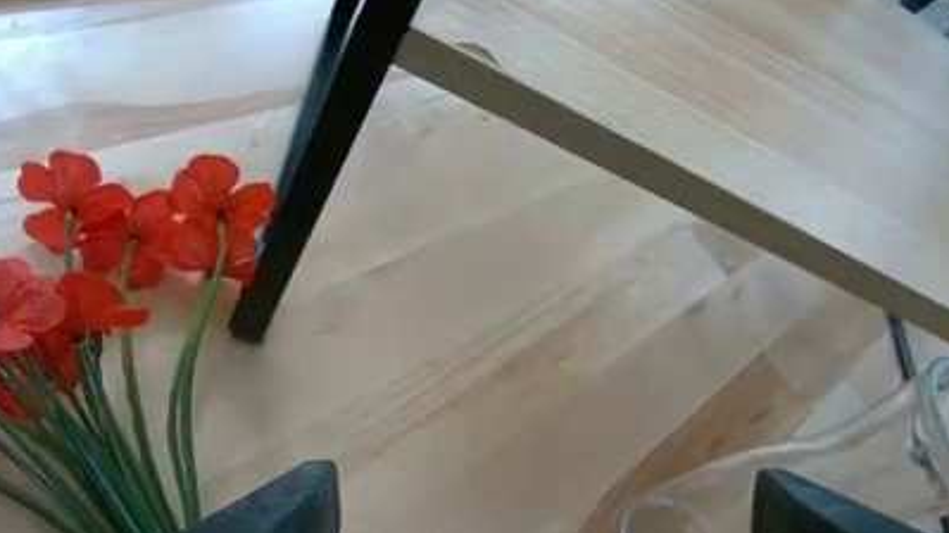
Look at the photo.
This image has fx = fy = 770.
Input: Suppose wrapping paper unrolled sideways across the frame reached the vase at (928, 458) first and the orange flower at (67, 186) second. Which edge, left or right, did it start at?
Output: right
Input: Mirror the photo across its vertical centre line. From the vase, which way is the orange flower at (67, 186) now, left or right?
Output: right
